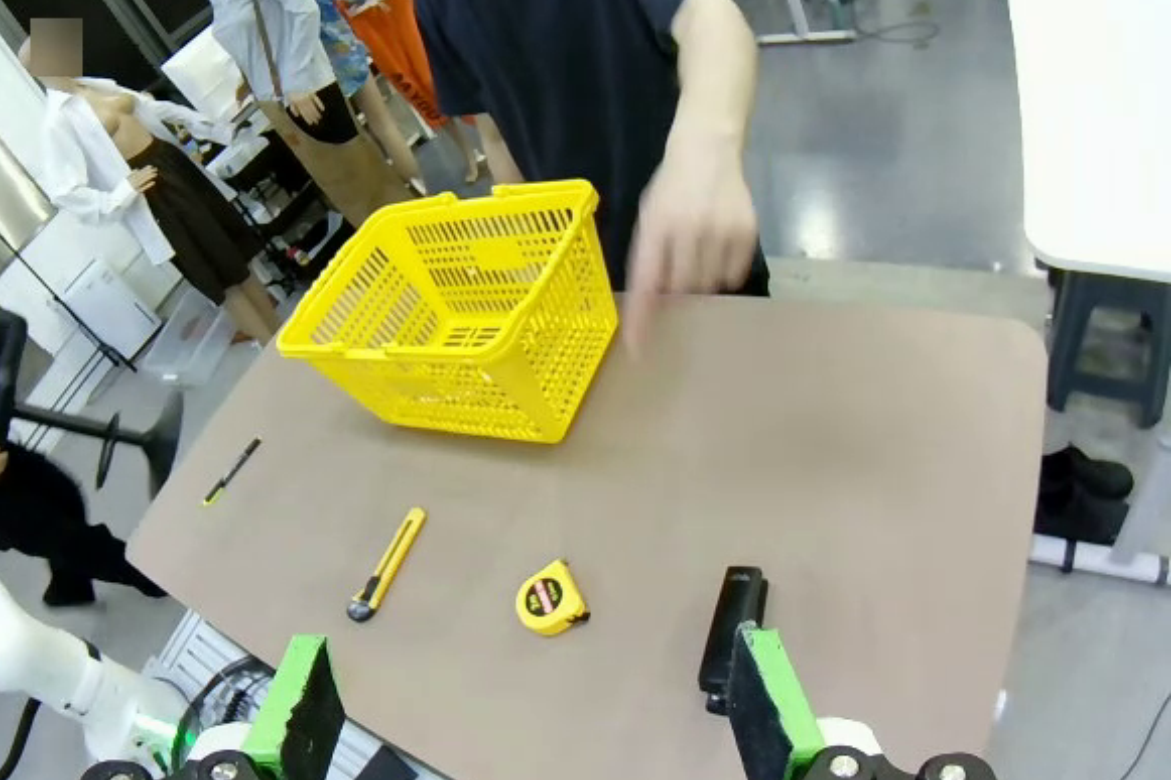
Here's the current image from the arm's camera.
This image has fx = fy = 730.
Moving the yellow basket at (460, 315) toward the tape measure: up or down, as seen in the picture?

Down

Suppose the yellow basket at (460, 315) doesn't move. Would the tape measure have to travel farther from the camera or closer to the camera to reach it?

Farther

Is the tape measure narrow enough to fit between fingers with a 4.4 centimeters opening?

No

